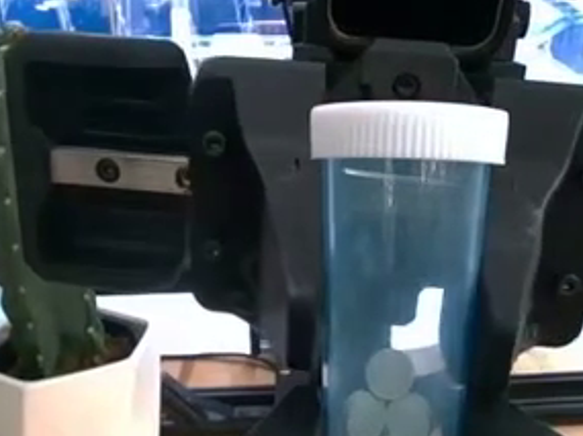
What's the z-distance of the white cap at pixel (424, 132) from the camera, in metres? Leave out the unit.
0.082
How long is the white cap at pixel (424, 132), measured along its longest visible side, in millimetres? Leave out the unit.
26
